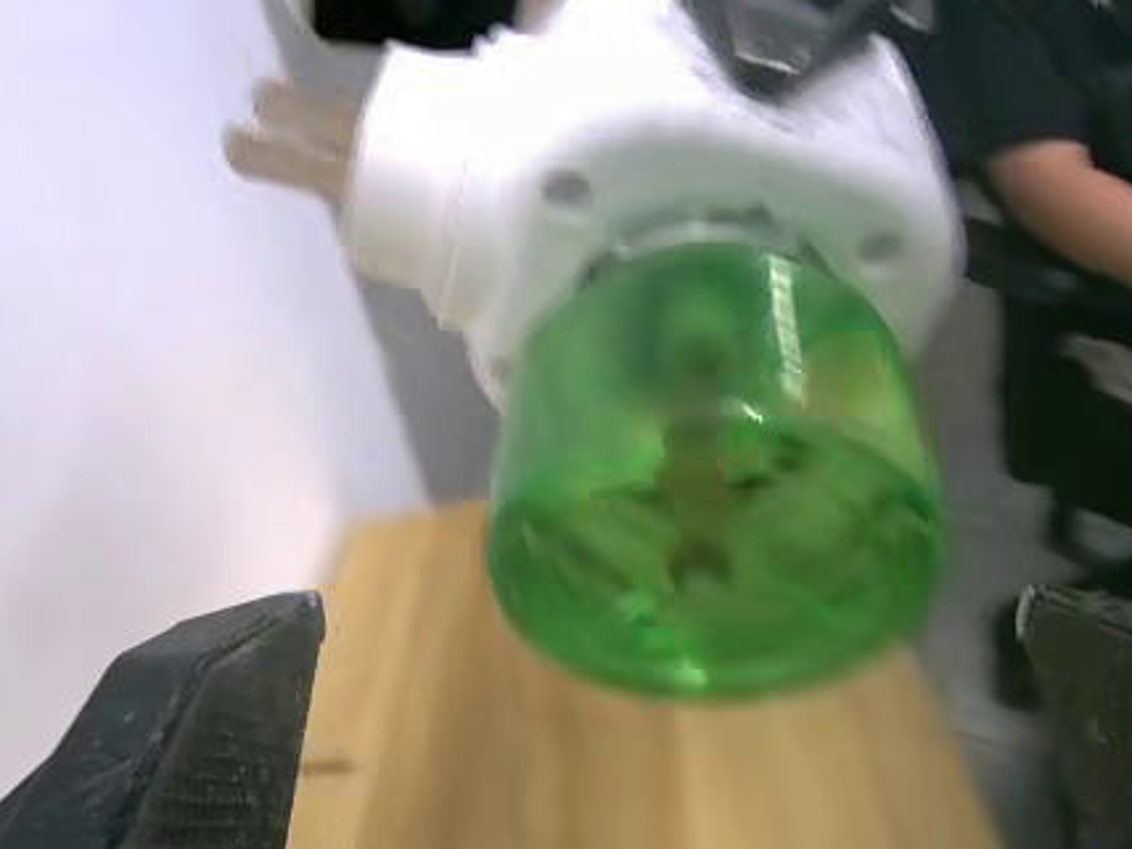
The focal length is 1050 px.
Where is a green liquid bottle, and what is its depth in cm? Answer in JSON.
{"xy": [715, 527], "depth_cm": 10.7}
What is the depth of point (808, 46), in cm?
11.2
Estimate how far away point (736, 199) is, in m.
0.114
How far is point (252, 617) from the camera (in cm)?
8.9
